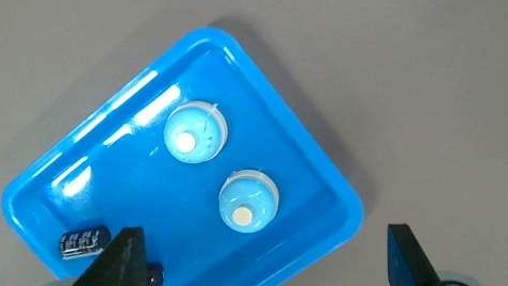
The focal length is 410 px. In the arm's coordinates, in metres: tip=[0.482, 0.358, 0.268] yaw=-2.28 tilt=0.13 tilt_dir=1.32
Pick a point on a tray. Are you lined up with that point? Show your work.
Tray: at (111, 146)
Going straight down, the gripper lands at: (309, 95)
Gap right in the picture ~ -0.218 m
Gap up in the picture ~ -0.056 m
Picture right, in the arm's axes = (cos(yaw), sin(yaw)) = (cos(-2.28), sin(-2.28)) = (-0.651, -0.759)
Picture up, in the arm's axes = (-sin(yaw), cos(yaw)) = (0.759, -0.651)
Move = gap right * picture right + gap up * picture up = -0.218 * (-0.651, -0.759) + (-0.056) * (0.759, -0.651) = (0.099, 0.202) m
Target = tip + move = (0.482, 0.358) + (0.099, 0.202) = (0.581, 0.560) m
Length of the move = sqrt(0.099**2 + 0.202**2) = 0.225 m
Lined up (within 0.02 m)? 0.225 >= 0.02, so no
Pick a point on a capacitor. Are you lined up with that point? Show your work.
Capacitor: at (84, 242)
Going straight down, the gripper lands at: (309, 95)
Gap right in the picture ~ -0.240 m
Gap up in the picture ~ -0.155 m
Picture right, in the arm's axes = (cos(yaw), sin(yaw)) = (cos(-2.28), sin(-2.28)) = (-0.651, -0.759)
Picture up, in the arm's axes = (-sin(yaw), cos(yaw)) = (0.759, -0.651)
Move = gap right * picture right + gap up * picture up = -0.240 * (-0.651, -0.759) + (-0.155) * (0.759, -0.651) = (0.039, 0.283) m
Target = tip + move = (0.482, 0.358) + (0.039, 0.283) = (0.521, 0.641) m
Length of the move = sqrt(0.039**2 + 0.283**2) = 0.286 m
Lined up (within 0.02 m)? 0.286 >= 0.02, so no
